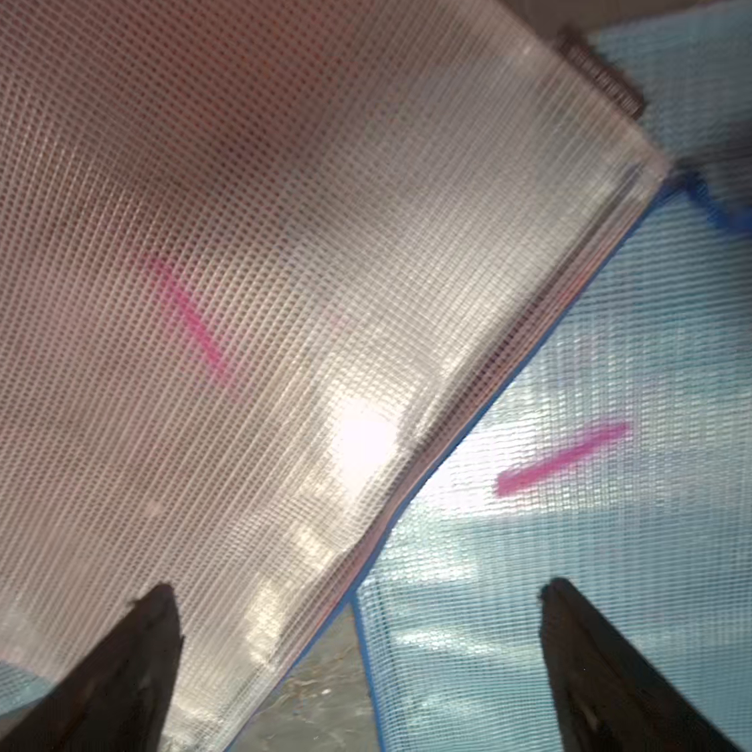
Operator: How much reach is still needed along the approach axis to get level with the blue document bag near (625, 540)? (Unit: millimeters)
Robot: 82 millimeters.
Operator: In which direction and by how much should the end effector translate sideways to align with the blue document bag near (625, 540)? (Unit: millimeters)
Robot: Right by 120 millimeters.
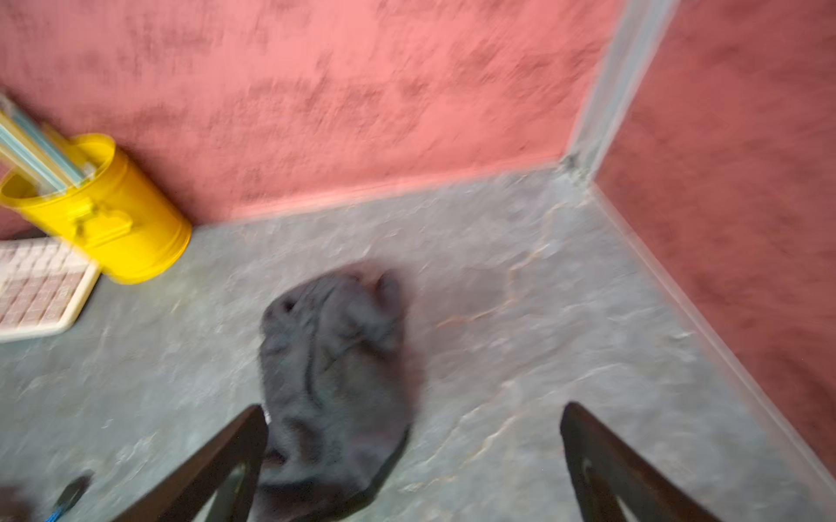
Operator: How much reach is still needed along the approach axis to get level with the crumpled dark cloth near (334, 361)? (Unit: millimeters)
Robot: 117 millimeters.
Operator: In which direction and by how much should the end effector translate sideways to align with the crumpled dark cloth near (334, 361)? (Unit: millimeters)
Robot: Left by 66 millimeters.
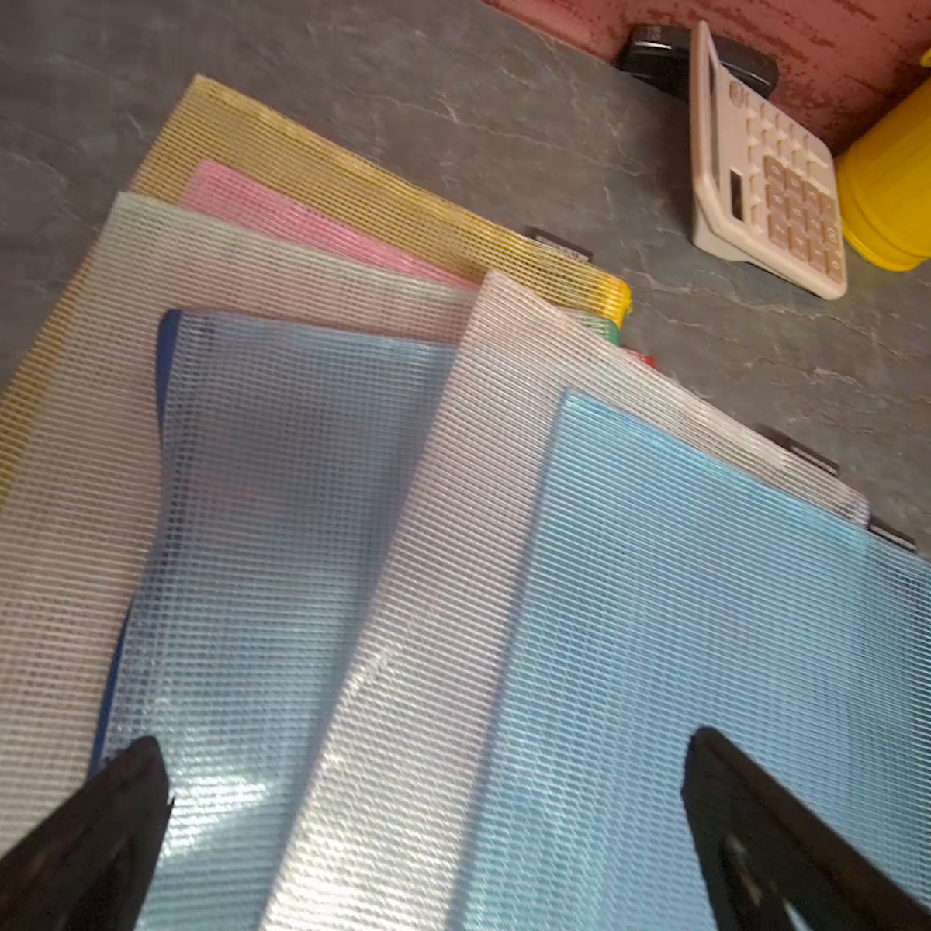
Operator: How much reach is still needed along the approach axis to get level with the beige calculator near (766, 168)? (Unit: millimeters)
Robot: 299 millimeters.
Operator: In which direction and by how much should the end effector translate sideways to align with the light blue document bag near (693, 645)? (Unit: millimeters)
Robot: Right by 123 millimeters.
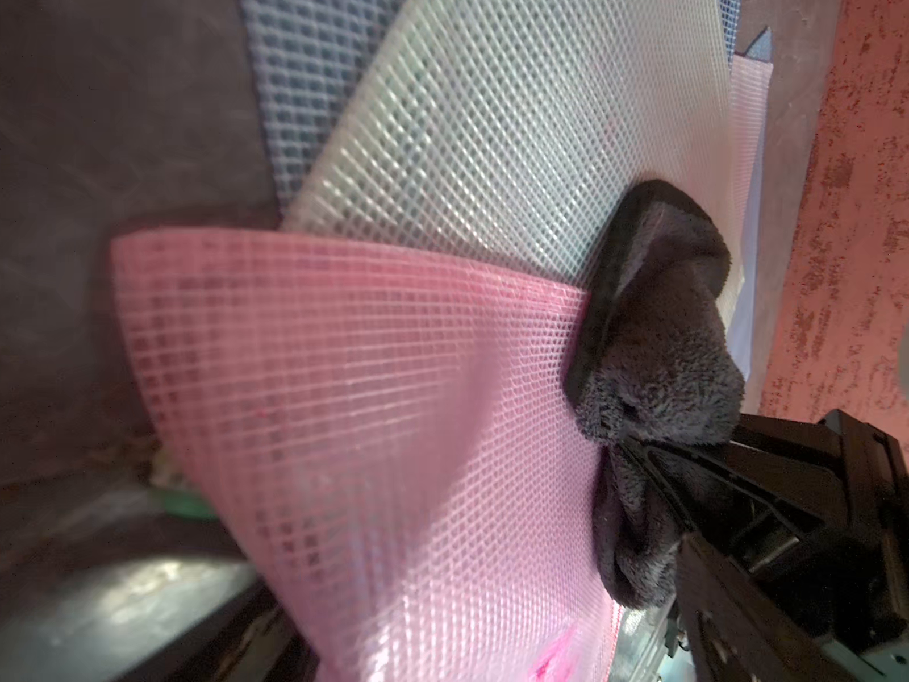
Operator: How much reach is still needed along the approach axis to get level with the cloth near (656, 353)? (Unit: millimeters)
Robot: 58 millimeters.
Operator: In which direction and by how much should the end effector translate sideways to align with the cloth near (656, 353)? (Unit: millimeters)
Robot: Right by 54 millimeters.
